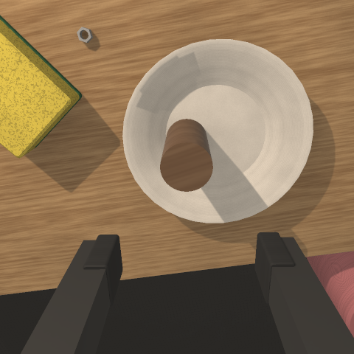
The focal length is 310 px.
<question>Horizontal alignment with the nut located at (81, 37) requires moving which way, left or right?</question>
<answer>left</answer>
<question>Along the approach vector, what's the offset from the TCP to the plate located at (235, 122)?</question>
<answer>around 153mm</answer>
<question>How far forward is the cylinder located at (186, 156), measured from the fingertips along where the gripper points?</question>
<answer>around 86mm</answer>
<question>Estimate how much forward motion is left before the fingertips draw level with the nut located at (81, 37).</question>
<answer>around 151mm</answer>
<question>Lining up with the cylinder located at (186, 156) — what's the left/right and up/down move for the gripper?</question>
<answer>1mm left / 13mm up</answer>
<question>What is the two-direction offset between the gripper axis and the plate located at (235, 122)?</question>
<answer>41mm right / 23mm up</answer>
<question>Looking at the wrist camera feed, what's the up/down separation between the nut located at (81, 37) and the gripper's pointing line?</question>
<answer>87mm up</answer>
